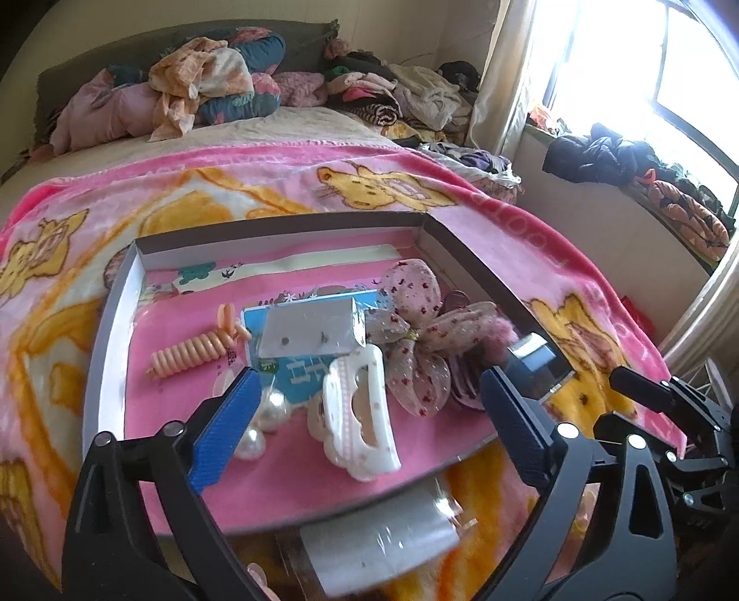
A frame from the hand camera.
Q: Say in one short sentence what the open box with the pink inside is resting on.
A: The box is resting on a pink and yellow patterned blanket on the bed.
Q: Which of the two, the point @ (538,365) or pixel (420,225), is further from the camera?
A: pixel (420,225)
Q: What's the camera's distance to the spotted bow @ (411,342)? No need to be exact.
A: roughly 180 mm
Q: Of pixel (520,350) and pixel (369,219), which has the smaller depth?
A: pixel (520,350)
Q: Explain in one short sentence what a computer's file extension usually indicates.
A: A file extension usually indicates what type of file it is.
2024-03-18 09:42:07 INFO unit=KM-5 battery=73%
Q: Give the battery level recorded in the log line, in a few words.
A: The battery was 73%.
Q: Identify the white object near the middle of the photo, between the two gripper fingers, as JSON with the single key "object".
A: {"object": "hair claw clip"}
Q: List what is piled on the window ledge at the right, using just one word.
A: Clothes
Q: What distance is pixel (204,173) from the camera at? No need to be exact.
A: roughly 369 mm
